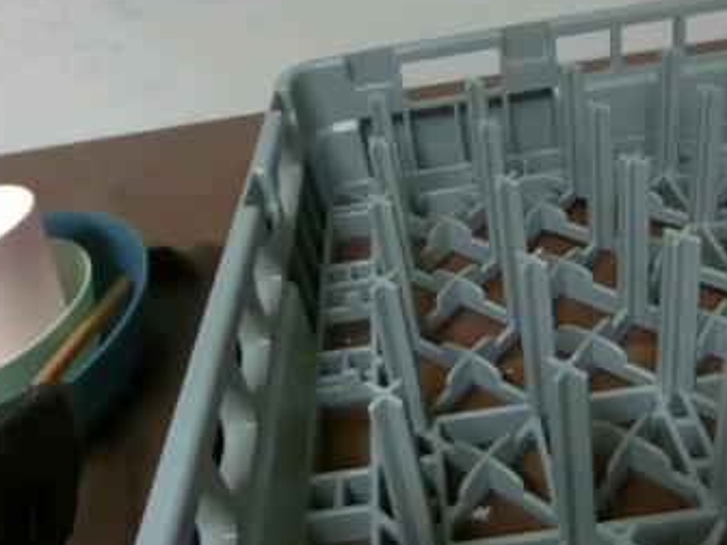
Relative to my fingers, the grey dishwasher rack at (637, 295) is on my right.
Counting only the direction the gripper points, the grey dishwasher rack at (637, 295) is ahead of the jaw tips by 0.203 meters.
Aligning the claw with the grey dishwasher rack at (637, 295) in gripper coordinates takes 0.102 meters right and 0.111 meters down.
